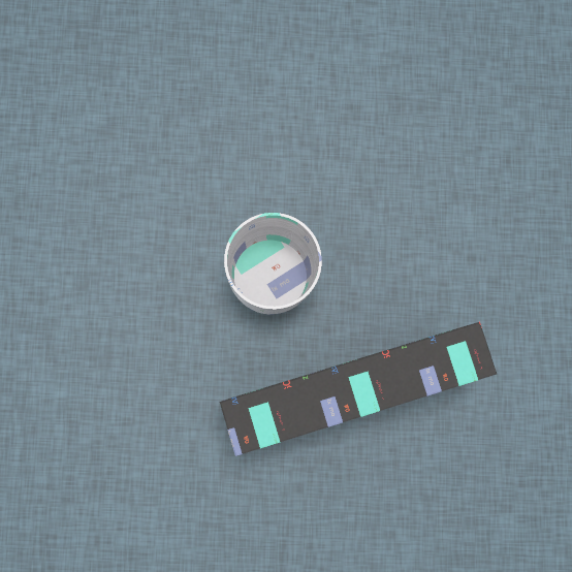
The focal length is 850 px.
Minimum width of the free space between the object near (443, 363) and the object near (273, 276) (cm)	4.0cm
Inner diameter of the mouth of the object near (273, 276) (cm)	5.2cm
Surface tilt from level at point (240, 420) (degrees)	0 deg
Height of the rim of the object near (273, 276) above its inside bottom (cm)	6.5cm
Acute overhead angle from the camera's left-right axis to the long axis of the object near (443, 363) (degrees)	17 deg
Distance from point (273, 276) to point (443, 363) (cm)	13.3cm
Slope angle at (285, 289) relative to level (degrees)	0 deg
